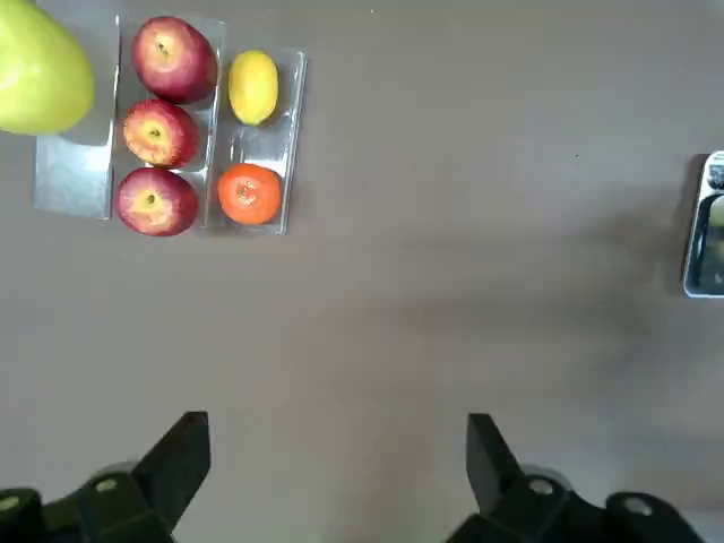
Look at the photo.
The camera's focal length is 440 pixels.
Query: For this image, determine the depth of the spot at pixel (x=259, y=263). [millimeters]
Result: 622
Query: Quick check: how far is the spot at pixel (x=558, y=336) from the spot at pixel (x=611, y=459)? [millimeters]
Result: 230
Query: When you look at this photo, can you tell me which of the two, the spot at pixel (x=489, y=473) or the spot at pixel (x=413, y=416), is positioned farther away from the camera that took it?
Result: spot at pixel (x=413, y=416)
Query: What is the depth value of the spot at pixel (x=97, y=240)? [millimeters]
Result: 609
